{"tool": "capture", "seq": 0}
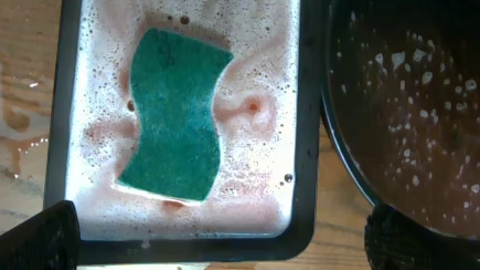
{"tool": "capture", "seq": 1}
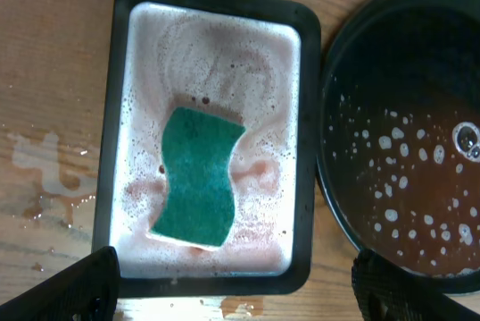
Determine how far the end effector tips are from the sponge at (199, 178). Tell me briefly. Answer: The sponge at (199, 178) is located 17.4 centimetres from the end effector's fingertips.
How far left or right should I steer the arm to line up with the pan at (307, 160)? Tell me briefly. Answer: Laterally, the pan at (307, 160) lies away from the gripper tips by 7.2 centimetres right.
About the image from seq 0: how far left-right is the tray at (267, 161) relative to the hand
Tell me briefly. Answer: Laterally, the tray at (267, 161) lies away from the gripper tips by 3.6 centimetres right.
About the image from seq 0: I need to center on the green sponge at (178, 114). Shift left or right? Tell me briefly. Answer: The green sponge at (178, 114) is positioned to the gripper's left.
